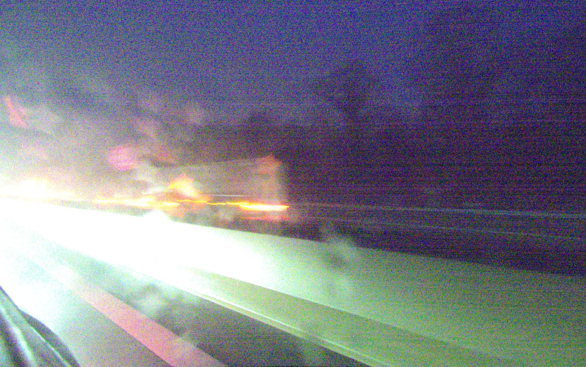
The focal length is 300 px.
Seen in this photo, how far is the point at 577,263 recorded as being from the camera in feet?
7.98

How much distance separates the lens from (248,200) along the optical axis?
2205 cm

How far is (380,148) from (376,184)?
13.8 m

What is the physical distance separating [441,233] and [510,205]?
2976cm

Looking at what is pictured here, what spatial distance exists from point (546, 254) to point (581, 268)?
0.85 meters

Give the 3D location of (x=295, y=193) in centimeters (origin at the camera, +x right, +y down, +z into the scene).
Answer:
(53, 79, 2229)

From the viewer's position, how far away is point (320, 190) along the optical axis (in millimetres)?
43330

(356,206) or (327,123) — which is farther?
(327,123)

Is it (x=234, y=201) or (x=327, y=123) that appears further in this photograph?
(x=327, y=123)

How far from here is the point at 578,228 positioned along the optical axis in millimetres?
21206

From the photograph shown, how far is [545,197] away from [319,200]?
23.3m

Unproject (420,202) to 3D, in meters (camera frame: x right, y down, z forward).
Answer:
(13.97, 2.04, 32.23)

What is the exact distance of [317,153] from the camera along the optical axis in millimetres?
40889

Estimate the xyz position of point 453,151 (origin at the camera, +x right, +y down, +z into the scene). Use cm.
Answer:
(1848, -333, 3410)

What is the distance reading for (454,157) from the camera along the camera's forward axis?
30.1 m

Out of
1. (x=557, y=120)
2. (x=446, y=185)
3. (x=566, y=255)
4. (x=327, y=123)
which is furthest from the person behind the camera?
(x=327, y=123)

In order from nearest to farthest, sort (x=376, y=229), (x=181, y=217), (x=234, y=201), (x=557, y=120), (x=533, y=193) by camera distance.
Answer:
(x=376, y=229)
(x=181, y=217)
(x=234, y=201)
(x=557, y=120)
(x=533, y=193)

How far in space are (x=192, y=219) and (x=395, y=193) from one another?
31626mm

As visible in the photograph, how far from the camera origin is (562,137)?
26372mm

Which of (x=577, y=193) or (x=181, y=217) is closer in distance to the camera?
(x=181, y=217)

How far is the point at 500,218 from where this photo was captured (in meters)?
24.1

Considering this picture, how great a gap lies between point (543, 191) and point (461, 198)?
21.3ft

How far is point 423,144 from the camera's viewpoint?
124 feet
